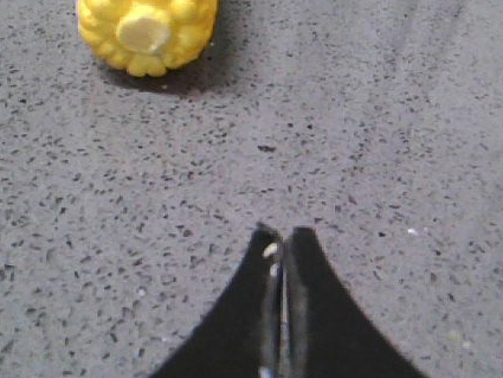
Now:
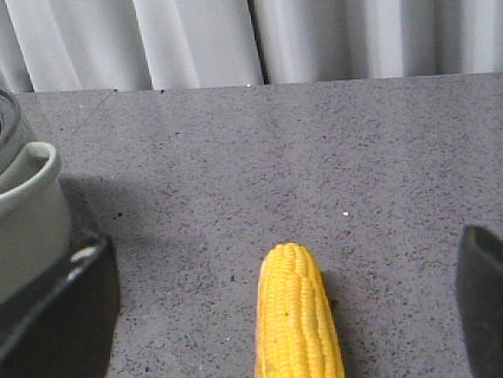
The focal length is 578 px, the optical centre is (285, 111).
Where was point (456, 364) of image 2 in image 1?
[343, 25]
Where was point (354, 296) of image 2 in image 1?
out of view
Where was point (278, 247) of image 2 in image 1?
out of view
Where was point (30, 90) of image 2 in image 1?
out of view
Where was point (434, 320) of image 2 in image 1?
out of view
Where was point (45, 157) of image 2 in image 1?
out of view
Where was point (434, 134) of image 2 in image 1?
out of view
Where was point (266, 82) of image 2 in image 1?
out of view
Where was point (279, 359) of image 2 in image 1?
out of view
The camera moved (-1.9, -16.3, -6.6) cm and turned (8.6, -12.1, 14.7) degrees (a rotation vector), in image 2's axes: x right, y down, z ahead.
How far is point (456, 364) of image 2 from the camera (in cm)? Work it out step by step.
Same point in image 1: (343, 25)
Lens distortion: small
With the camera's turn undone = (343, 25) rotated by (-8.6, 12.1, -14.7) degrees = (454, 82)
Disparity in y = 82 - 364 = -282 px
Pixels from centre = 82 - 111 = -29 px
Depth = (focal length · move down - pixels from centre · move ahead) / disparity = (578 · (-16.3) - (-29) · (-6.6)) / (-282) = (-9421.4 - 191.4) / (-282) = -9612.8 / (-282) = 34.1 cm
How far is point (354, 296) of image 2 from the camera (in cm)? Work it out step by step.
Same point in image 1: out of view, so can't triangulate
Depth by eye ≈ 40.2 cm
